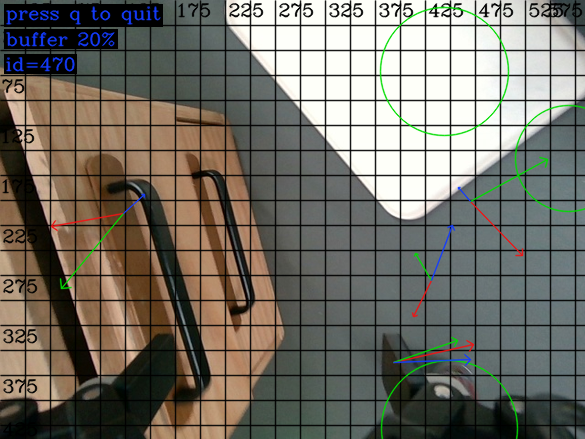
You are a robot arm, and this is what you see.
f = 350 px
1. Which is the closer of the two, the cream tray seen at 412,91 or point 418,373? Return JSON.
{"answer": "point 418,373"}
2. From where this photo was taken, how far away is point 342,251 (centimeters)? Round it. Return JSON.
{"answer_cm": 50}
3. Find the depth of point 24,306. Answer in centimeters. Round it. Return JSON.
{"answer_cm": 21}
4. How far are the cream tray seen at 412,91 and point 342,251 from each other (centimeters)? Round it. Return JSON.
{"answer_cm": 23}
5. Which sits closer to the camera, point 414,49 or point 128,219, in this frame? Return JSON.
{"answer": "point 128,219"}
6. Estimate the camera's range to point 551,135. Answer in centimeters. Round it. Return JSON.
{"answer_cm": 40}
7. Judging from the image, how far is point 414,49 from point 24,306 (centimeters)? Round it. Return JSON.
{"answer_cm": 45}
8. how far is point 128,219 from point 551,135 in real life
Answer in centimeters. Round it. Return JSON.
{"answer_cm": 45}
